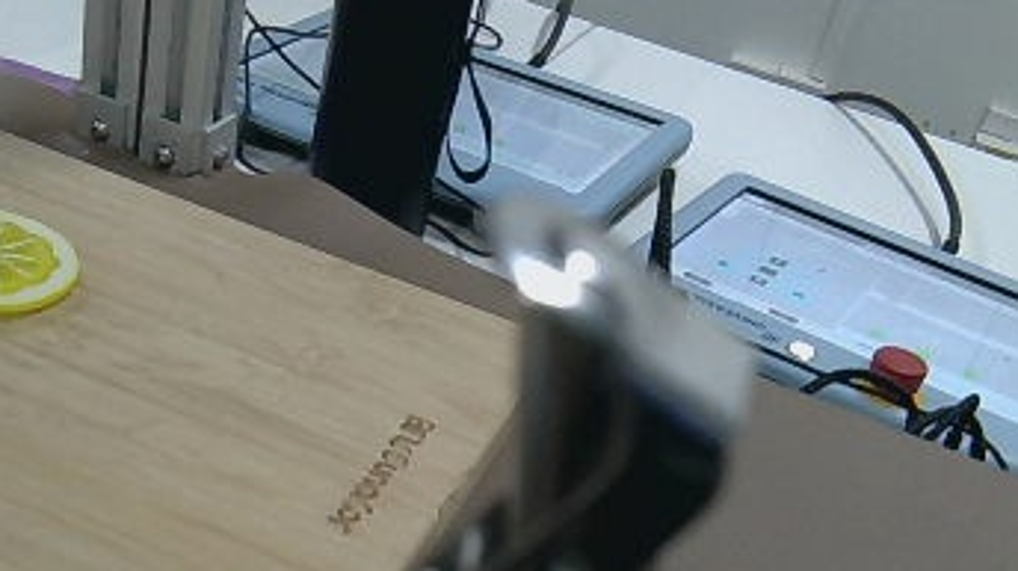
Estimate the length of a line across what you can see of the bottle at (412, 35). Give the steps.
Real size ~ 6.9 cm
Edges: (333, 20), (467, 46)
Size in pixels = sqrt((467 - 333)**2 + (46 - 20)**2) = 136 px
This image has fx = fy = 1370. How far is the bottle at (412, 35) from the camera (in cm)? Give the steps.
Depth = focal length * real size / size in pixels = 1370 * 6.9 / 136 = 69.5 cm
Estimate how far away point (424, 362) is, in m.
0.493
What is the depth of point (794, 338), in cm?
74.6
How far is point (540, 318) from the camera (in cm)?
14.5
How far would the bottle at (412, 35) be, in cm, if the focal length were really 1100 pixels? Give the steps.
Depth = focal length * real size / size in pixels = 1100 * 6.9 / 136 = 55.8 cm
